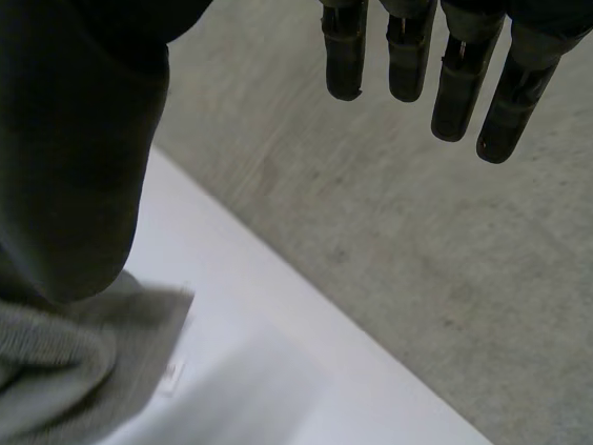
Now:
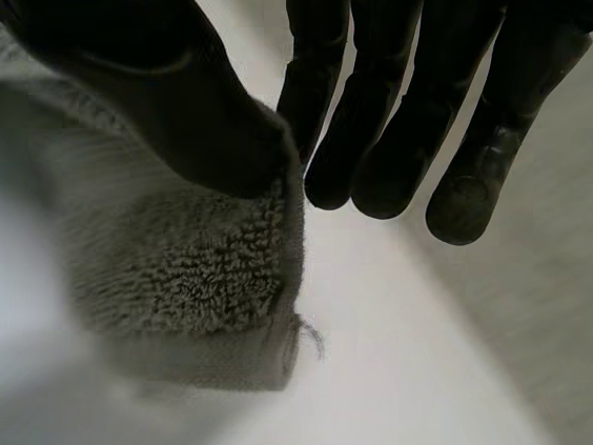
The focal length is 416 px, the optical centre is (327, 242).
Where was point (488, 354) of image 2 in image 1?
[434, 380]
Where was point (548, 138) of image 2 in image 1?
[432, 180]
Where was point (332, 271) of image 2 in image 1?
[266, 359]
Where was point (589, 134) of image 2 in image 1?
[464, 170]
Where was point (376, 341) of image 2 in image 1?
[321, 414]
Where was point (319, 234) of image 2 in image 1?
[246, 324]
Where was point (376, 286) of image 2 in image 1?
[313, 355]
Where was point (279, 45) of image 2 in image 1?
[173, 138]
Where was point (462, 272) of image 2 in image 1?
[392, 313]
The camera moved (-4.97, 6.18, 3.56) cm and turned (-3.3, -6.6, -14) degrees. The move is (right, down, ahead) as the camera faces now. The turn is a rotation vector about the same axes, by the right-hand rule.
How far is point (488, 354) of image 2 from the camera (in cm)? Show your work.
In image 1: (434, 380)
Lens distortion: small
With the camera's turn undone = (434, 380) rotated by (3.3, 6.6, 14) degrees = (449, 386)
Disparity in x = 449 - 488 = -39 px
Pixels from centre = 449 - 327 = 122 px
Depth = (focal length * move right - pixels from centre * move ahead) / disparity = (416 * (-4.97) - 122 * 3.56) / (-39) = (-2067.52 - 434.32) / (-39) = -2501.84 / (-39) = 64.1 cm
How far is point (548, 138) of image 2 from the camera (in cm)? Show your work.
In image 1: (432, 180)
Lens distortion: small
With the camera's turn undone = (432, 180) rotated by (3.3, 6.6, 14) degrees = (501, 187)
Disparity in y = 187 - 138 = 49 px
Pixels from centre = 187 - 242 = -55 px
Depth = (focal length * move down - pixels from centre * move ahead) / disparity = (416 * 6.18 - (-55) * 3.56) / 49 = (2570.88 - (-195.8)) / 49 = 2766.68 / 49 = 56.5 cm
